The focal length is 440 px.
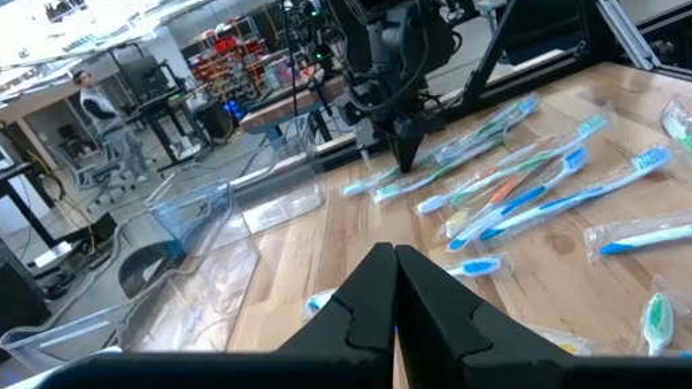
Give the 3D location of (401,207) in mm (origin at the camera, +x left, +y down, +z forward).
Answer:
(-78, 18, 606)

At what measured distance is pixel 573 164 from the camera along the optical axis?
19.85 inches

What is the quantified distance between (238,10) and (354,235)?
5.00 metres

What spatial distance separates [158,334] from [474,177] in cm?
46.4

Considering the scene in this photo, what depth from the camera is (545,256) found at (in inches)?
15.50

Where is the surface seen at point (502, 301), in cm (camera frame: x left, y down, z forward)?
(-13.4, 9.1, 36.7)

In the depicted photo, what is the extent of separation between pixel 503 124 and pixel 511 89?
0.598 feet

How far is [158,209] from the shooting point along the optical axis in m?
0.70

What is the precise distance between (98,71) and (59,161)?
106.5cm

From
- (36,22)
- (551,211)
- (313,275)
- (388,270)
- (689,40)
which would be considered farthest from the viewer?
(36,22)

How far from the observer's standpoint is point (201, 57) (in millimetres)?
5033

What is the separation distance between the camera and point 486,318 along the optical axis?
2.66 inches

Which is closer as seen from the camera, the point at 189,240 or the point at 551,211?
the point at 551,211

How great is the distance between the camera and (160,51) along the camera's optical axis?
496.7 centimetres

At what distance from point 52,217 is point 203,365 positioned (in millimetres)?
5120

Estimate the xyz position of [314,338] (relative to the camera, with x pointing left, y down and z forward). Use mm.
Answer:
(4, 21, 62)

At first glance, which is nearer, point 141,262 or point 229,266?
point 229,266

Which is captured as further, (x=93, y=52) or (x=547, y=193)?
(x=93, y=52)

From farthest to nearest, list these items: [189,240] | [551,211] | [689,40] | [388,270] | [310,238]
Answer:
[689,40] → [189,240] → [310,238] → [551,211] → [388,270]

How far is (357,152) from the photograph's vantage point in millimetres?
879

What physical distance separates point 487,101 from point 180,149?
187.41 inches

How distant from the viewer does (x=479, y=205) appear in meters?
0.52

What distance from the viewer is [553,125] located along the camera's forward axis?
25.35 inches
